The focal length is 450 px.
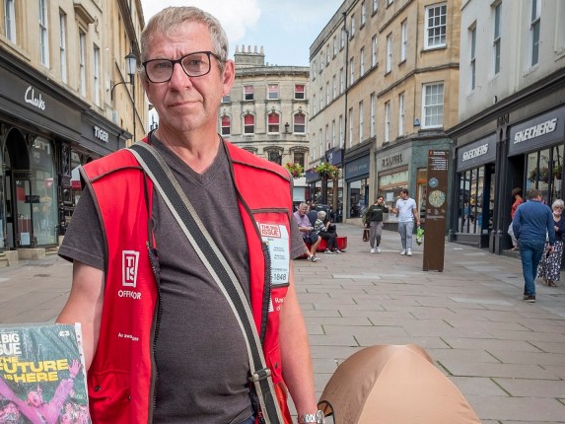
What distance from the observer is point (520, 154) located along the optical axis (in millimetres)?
12974

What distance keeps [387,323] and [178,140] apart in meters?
4.79

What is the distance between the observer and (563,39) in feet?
35.5

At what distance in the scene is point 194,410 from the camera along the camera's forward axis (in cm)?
119

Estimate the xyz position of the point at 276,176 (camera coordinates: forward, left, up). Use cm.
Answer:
(147, 2, 11)

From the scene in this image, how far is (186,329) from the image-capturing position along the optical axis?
46.4 inches

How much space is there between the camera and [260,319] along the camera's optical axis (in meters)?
1.29

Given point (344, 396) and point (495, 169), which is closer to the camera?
point (344, 396)

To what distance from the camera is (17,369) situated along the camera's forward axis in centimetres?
97

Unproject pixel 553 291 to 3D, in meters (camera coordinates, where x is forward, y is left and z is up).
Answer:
(8.16, -4.62, -1.36)

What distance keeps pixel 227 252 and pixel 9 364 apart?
582 mm

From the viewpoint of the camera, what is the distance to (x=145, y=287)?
1.14 metres

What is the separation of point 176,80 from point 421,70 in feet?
70.8

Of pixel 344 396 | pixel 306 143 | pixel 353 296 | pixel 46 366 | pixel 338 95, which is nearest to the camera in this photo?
pixel 46 366

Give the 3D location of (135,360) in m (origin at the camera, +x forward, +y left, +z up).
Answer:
(1.12, 0.37, -0.38)

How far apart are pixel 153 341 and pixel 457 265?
437 inches

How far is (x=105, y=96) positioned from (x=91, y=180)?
18.6 m

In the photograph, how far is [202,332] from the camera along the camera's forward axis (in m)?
1.19

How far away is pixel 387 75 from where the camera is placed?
24582 mm

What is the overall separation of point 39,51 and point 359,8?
2259cm

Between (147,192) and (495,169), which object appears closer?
(147,192)

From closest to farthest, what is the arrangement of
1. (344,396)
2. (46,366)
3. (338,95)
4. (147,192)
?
(46,366) → (147,192) → (344,396) → (338,95)

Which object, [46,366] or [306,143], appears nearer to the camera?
[46,366]
